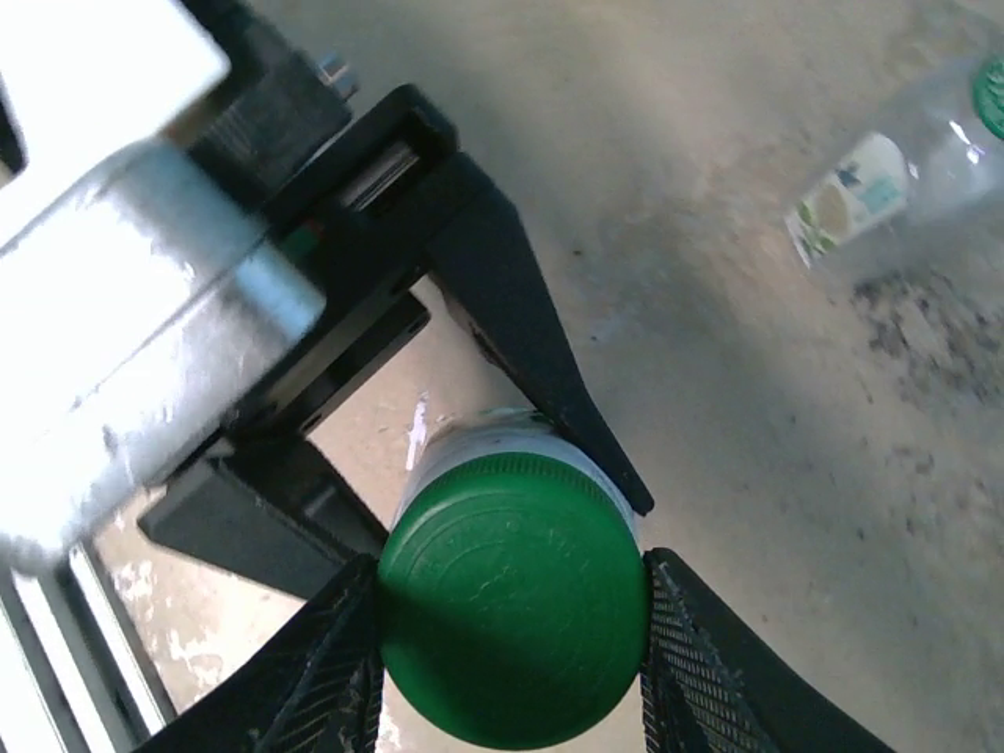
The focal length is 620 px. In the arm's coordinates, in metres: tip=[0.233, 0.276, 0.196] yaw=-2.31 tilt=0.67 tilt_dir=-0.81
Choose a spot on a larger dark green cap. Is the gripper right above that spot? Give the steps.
Larger dark green cap: pixel (513, 595)
Going straight down, the gripper lands at: (511, 582)
Error right in the image ~ 0.001 m
Error up in the image ~ -0.001 m
Image right, in the arm's axes = (cos(yaw), sin(yaw)) = (cos(-2.31), sin(-2.31)) = (-0.674, -0.739)
Image up, in the arm's axes = (-sin(yaw), cos(yaw)) = (0.739, -0.674)
Move = error right * image right + error up * image up = 0.001 * (-0.674, -0.739) + (-0.001) * (0.739, -0.674) = (-0.001, 0.000) m
Goal = tip + move = (0.233, 0.276) + (-0.001, 0.000) = (0.232, 0.276) m
Distance to move = sqrt((-0.001)**2 + 0.000**2) = 0.001 m
Lined up (within 0.02 m)? 0.001 < 0.02, so yes
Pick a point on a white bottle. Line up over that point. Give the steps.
White bottle: pixel (912, 196)
Going straight down, the gripper lands at: (511, 582)
Error right in the image ~ 0.158 m
Error up in the image ~ 0.121 m
Image right, in the arm's axes = (cos(yaw), sin(yaw)) = (cos(-2.31), sin(-2.31)) = (-0.674, -0.739)
Image up, in the arm's axes = (-sin(yaw), cos(yaw)) = (0.739, -0.674)
Move = error right * image right + error up * image up = 0.158 * (-0.674, -0.739) + 0.121 * (0.739, -0.674) = (-0.017, -0.198) m
Goal = tip + move = (0.233, 0.276) + (-0.017, -0.198) = (0.216, 0.078) m
Distance to move = sqrt((-0.017)**2 + (-0.198)**2) = 0.199 m
Lined up to begin with (within 0.02 m)? 0.199 >= 0.02, so no
